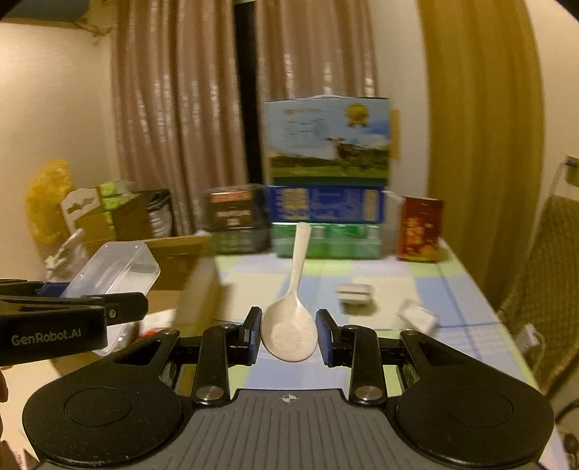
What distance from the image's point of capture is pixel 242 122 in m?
1.472

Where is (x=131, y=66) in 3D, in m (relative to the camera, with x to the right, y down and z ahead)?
(-1.139, -1.345, 1.387)

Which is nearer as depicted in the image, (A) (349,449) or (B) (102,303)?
(A) (349,449)

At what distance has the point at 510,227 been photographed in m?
0.733

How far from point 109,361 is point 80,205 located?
5.346 feet

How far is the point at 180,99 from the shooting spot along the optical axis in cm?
143.9

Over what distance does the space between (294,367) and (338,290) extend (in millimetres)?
155

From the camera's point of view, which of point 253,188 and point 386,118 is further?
point 253,188

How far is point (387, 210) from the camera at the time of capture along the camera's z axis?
62.9 centimetres

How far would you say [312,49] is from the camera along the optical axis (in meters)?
1.277

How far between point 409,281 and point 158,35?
6.698 ft

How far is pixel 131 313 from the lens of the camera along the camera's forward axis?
0.137m

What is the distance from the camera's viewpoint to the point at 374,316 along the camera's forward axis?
1.531ft

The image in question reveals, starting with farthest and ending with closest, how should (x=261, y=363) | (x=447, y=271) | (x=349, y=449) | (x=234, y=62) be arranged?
(x=234, y=62)
(x=447, y=271)
(x=261, y=363)
(x=349, y=449)

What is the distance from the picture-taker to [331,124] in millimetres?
526

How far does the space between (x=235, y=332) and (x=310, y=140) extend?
530mm

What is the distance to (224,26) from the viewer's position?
1.220 m

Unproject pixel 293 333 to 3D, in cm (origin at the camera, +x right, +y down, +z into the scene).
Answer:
(0.3, 4.4, 14.1)

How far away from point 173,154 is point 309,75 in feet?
3.202

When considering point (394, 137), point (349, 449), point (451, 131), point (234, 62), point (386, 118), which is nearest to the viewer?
point (349, 449)

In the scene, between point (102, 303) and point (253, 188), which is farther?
point (253, 188)

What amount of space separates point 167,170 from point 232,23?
3.498 feet

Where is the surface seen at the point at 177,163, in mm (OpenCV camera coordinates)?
(-708, -568, 1589)
